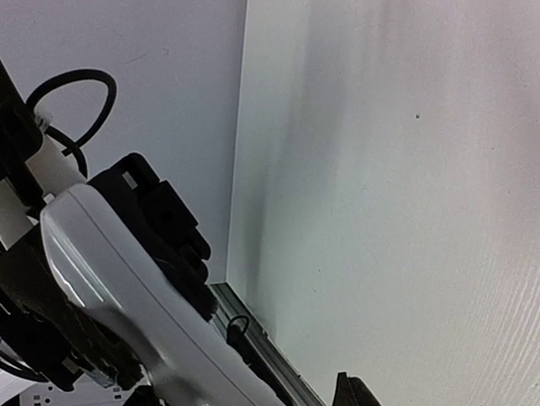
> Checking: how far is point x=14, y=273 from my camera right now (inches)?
3.9 inches
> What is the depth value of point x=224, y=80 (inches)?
22.3 inches
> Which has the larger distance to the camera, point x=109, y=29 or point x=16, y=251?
point x=109, y=29
